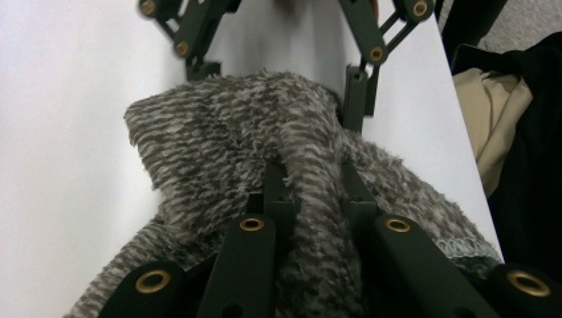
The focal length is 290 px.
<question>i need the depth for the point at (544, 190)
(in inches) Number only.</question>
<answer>8.2</answer>
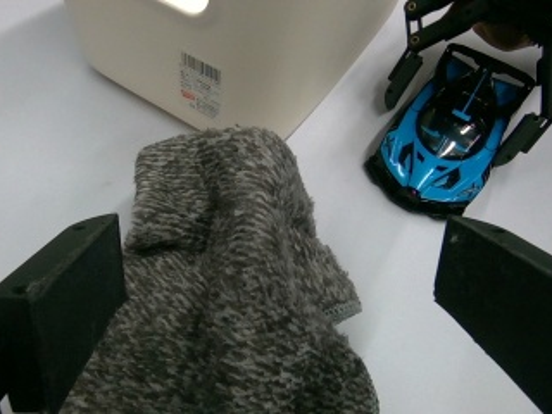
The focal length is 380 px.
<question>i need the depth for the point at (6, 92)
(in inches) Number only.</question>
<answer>9.5</answer>
